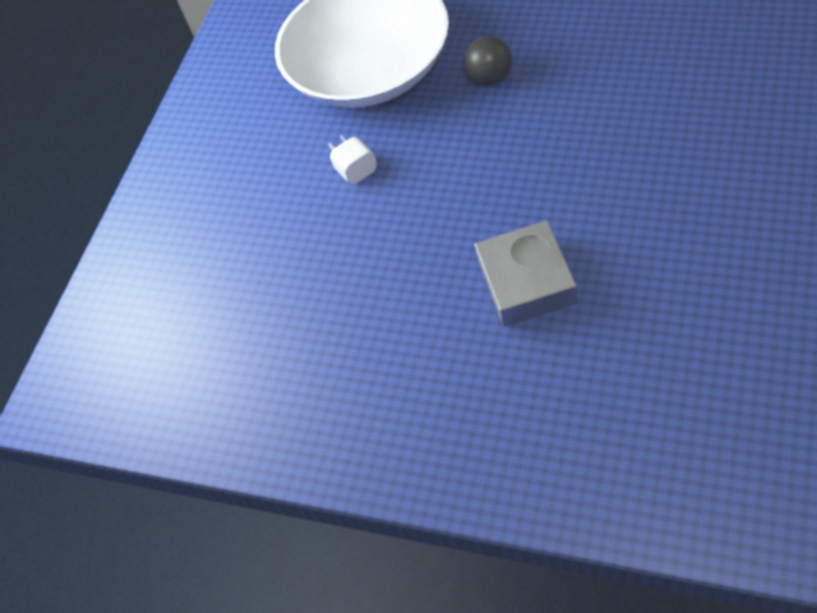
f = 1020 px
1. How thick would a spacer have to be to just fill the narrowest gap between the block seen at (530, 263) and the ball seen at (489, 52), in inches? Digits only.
6.7
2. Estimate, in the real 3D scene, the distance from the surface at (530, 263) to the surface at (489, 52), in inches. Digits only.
8.5
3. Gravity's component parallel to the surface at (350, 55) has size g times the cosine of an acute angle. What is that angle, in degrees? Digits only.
89
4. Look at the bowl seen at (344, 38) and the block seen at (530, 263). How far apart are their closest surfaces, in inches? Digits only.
6.9
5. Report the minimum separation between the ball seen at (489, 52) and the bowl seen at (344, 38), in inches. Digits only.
0.8
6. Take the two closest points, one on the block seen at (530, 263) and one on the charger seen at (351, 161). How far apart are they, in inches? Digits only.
5.5
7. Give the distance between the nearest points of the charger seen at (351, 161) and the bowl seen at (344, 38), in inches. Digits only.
1.1
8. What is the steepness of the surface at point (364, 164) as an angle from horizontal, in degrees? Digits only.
89
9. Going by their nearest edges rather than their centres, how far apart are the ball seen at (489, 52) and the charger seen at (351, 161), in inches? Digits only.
4.6
